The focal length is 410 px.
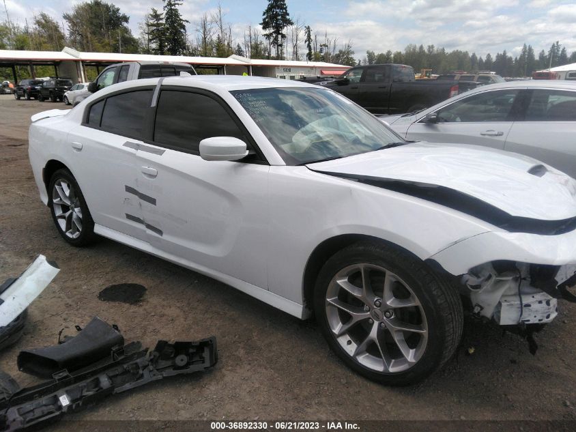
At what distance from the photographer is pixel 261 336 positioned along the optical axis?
278 cm

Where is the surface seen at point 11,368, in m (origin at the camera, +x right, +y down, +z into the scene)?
(-1.65, 0.91, 2.47)

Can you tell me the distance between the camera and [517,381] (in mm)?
2327

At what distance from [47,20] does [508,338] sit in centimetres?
8906

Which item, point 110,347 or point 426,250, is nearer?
point 426,250

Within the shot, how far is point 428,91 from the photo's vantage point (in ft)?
37.0

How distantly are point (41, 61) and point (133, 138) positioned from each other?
49.9 m

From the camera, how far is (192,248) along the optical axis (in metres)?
2.98

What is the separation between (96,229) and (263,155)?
2.12 metres

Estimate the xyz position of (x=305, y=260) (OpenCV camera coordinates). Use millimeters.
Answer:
(101, 257, 2393)

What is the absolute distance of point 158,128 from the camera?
3.21 meters

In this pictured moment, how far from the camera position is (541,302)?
1.98 metres

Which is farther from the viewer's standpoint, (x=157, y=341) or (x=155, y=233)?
(x=155, y=233)

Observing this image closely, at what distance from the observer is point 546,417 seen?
207cm

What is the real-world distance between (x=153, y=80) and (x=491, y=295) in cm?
297

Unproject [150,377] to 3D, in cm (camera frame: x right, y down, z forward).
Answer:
(-77, 90, 231)

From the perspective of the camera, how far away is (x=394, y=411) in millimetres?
2121

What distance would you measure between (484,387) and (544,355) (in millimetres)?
578

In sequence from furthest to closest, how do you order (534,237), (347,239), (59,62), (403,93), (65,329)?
1. (59,62)
2. (403,93)
3. (65,329)
4. (347,239)
5. (534,237)

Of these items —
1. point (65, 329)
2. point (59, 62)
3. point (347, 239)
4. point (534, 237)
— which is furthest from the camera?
point (59, 62)

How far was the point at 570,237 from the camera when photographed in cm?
197

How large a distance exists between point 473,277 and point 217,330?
1716mm

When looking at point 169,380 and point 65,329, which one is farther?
point 65,329
